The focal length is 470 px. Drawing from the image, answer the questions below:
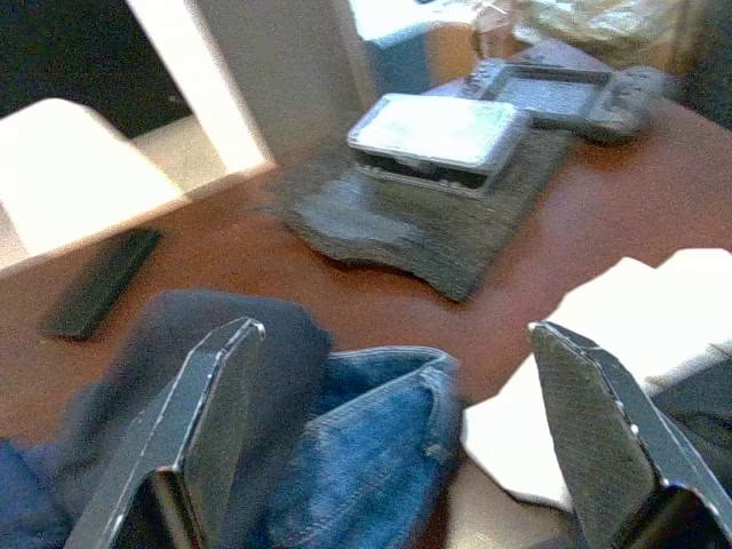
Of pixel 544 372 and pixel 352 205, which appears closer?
pixel 544 372

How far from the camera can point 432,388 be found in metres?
0.27

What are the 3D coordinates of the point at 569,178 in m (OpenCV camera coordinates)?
(0.202, -0.098, 0.462)

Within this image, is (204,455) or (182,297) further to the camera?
(182,297)

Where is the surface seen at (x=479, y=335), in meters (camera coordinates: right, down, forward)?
(0.092, 0.047, 0.377)

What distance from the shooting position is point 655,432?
7.1 cm

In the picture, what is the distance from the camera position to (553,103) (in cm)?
50.1

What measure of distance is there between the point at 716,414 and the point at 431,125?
13.41 inches

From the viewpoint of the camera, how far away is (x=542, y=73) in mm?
536

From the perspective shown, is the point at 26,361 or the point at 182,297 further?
the point at 26,361

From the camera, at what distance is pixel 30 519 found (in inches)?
8.63

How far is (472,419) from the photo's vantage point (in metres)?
0.31

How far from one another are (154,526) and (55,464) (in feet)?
0.64

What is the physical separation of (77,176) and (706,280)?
113.8 centimetres

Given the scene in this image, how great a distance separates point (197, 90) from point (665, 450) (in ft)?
5.61

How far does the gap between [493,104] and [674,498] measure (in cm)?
45.1

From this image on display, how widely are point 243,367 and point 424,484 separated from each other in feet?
0.67

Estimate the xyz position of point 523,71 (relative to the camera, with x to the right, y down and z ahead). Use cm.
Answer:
(18.6, -24.4, 54.9)

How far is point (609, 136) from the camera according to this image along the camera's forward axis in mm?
464

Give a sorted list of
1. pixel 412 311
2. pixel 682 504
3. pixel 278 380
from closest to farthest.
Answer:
1. pixel 682 504
2. pixel 278 380
3. pixel 412 311

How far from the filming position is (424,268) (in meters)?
0.42

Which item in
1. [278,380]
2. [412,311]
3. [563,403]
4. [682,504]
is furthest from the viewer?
[412,311]

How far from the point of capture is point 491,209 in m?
0.44
